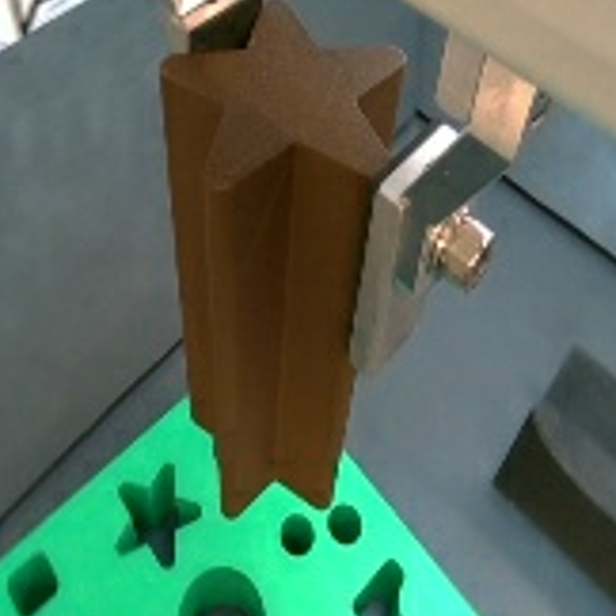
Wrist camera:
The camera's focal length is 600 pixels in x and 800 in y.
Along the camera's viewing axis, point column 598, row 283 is 58 cm out.
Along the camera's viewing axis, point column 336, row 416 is 15 cm out.
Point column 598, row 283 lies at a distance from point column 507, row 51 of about 57 cm.
